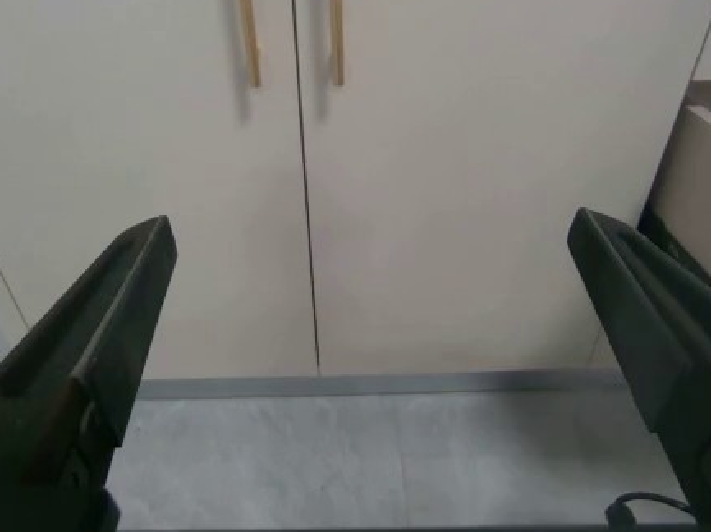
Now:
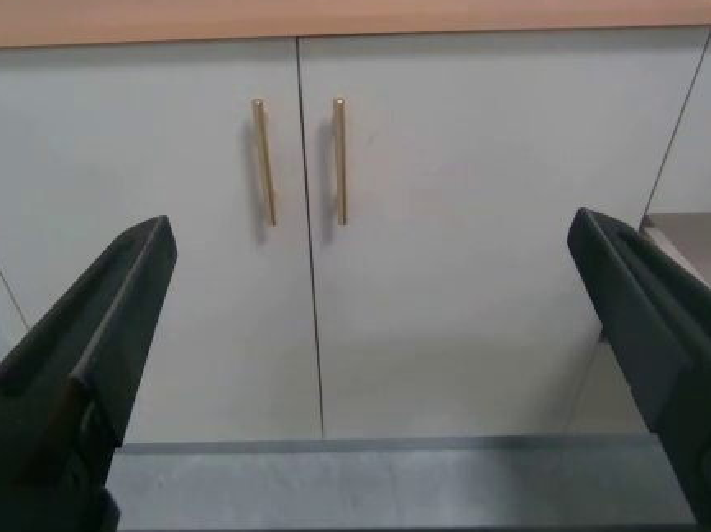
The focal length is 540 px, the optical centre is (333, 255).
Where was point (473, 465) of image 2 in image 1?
[482, 407]
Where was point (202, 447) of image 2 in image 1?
[186, 389]
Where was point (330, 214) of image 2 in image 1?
[324, 80]
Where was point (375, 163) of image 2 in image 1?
[375, 10]
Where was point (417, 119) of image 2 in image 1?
out of view
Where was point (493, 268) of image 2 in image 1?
[511, 154]
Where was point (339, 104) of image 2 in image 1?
out of view
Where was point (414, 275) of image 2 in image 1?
[420, 162]
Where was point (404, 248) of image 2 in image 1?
[409, 127]
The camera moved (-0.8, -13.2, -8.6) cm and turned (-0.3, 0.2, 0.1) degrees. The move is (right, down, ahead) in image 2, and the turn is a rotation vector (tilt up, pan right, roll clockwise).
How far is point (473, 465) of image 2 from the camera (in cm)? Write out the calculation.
Match in image 1: (482, 407)
Lens distortion: small
With the camera's turn undone = (482, 407) rotated by (0.3, -0.2, -0.1) degrees = (480, 404)
Disparity in y = 404 - 465 = -61 px
Pixels from centre = 404 - 255 = 149 px
Depth = (focal length * move down - pixels from centre * move ahead) / disparity = (540 * (-13.2) - 149 * (-8.6)) / (-61) = (-7128 - (-1281.4)) / (-61) = -5846.6 / (-61) = 95.8 cm
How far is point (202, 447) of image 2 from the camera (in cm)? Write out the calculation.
Match in image 1: (186, 389)
Lens distortion: small
With the camera's turn undone = (186, 389) rotated by (0.3, -0.2, -0.1) degrees = (184, 386)
Disparity in y = 386 - 447 = -61 px
Pixels from centre = 386 - 255 = 131 px
Depth = (focal length * move down - pixels from centre * move ahead) / disparity = (540 * (-13.2) - 131 * (-8.6)) / (-61) = (-7128 - (-1126.6)) / (-61) = -6001.4 / (-61) = 98.4 cm
